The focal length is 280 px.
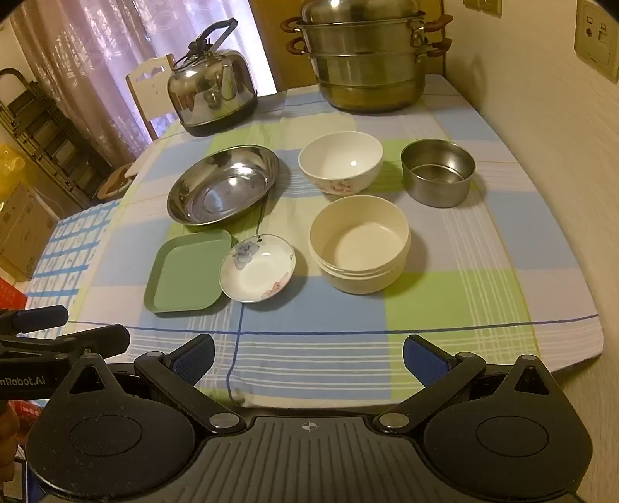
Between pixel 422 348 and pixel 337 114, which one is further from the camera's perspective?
pixel 337 114

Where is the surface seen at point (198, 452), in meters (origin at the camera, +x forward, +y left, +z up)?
(0.045, 0.022, -0.036)

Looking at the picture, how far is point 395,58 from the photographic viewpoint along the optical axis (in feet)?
1.412

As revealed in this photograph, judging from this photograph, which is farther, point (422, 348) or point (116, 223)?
point (116, 223)

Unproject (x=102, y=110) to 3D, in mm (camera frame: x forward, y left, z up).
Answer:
(1435, 1460, 1117)

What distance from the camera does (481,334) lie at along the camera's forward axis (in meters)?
0.265

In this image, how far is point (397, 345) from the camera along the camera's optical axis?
283 millimetres

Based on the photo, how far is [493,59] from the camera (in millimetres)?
371

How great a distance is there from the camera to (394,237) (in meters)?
0.361

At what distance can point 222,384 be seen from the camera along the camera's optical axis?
0.297m

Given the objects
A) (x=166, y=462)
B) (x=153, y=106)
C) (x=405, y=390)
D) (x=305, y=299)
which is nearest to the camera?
(x=166, y=462)

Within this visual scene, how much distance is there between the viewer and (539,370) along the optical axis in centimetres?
6.5

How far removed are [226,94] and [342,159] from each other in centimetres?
37.5

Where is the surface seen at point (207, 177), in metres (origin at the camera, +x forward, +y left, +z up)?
(0.518, 0.195, 0.176)

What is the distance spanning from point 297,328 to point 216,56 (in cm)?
63.3

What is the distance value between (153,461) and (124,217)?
640 millimetres

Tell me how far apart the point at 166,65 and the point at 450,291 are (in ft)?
5.871

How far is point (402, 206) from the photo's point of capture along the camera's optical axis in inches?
15.33

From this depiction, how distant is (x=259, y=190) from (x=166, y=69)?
58.03 inches

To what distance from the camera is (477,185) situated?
15.08 inches

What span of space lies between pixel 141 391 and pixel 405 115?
0.639 meters

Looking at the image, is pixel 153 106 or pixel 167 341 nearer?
pixel 167 341

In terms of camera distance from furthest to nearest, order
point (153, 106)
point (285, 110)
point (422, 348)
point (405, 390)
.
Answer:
point (153, 106) > point (285, 110) > point (405, 390) > point (422, 348)
